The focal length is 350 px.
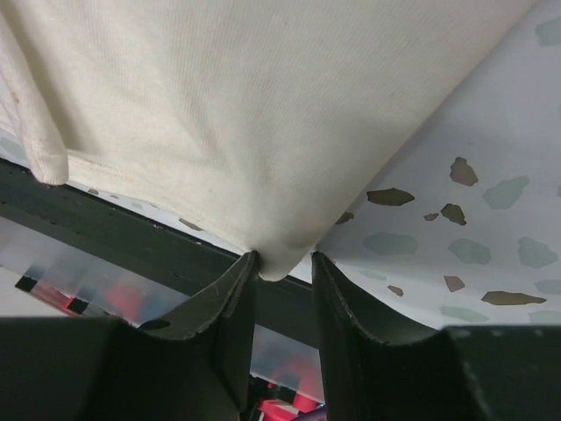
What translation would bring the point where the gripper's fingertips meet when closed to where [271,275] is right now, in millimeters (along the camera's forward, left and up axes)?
(8, 6, -9)

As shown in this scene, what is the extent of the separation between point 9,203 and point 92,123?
0.196 m

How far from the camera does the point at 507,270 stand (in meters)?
0.113

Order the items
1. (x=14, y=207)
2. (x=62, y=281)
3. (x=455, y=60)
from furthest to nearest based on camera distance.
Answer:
(x=62, y=281) > (x=14, y=207) > (x=455, y=60)

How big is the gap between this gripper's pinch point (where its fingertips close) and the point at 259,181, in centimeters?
5.0

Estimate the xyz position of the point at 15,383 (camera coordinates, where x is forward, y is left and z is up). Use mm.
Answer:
(30, 24, -15)

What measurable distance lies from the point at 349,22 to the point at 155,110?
0.063m

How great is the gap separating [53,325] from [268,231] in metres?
0.096

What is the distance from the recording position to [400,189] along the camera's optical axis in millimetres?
99

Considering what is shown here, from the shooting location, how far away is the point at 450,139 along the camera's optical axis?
0.259 ft

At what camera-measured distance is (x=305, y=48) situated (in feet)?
0.228

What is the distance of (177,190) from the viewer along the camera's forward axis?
5.22 inches

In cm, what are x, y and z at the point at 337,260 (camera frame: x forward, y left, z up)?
(15.1, -2.2, -2.0)

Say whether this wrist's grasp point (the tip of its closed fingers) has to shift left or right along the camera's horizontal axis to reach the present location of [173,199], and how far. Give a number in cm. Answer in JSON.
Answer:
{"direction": "left", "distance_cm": 4.5}

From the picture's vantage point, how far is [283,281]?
7.47 inches

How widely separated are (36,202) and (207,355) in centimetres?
23.2

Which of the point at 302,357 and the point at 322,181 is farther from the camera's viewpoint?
the point at 302,357

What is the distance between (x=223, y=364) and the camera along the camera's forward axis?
7.0 cm

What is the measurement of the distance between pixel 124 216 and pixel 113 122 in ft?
0.316

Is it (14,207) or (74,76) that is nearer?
(74,76)

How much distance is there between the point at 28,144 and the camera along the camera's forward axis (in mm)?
112

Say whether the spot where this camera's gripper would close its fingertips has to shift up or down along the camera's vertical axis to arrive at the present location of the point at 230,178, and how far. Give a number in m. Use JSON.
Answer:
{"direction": "up", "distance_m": 0.030}

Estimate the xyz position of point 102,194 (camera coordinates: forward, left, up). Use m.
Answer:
(0.184, 0.099, 0.012)

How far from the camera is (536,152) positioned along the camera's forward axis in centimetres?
7.4

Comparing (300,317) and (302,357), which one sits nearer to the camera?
(300,317)

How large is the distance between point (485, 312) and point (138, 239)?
0.194 meters

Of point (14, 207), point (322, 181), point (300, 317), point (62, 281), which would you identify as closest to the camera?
point (322, 181)
